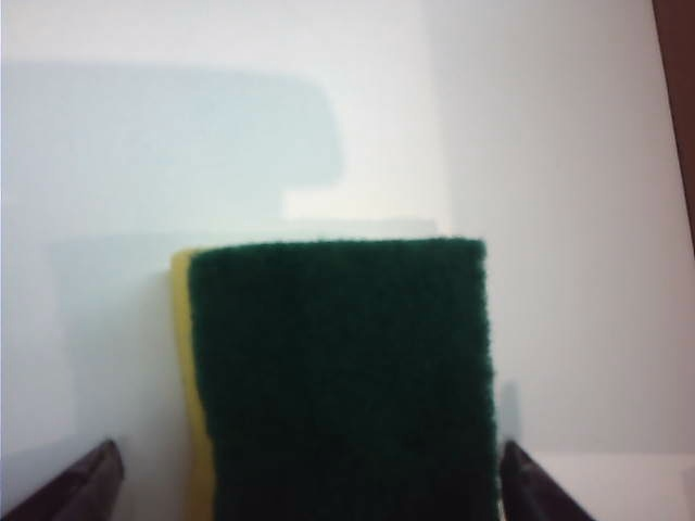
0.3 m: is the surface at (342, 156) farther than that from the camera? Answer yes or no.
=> no
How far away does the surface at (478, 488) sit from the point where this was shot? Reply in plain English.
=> The z-distance from the camera to the surface at (478, 488) is 0.116 m.
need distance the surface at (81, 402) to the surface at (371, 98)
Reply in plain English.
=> The actual distance between the surface at (81, 402) and the surface at (371, 98) is close to 0.109 m.
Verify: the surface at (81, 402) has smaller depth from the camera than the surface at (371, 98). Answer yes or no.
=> yes
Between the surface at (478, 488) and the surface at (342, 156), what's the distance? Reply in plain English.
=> Between the surface at (478, 488) and the surface at (342, 156), the distance is 0.093 m.
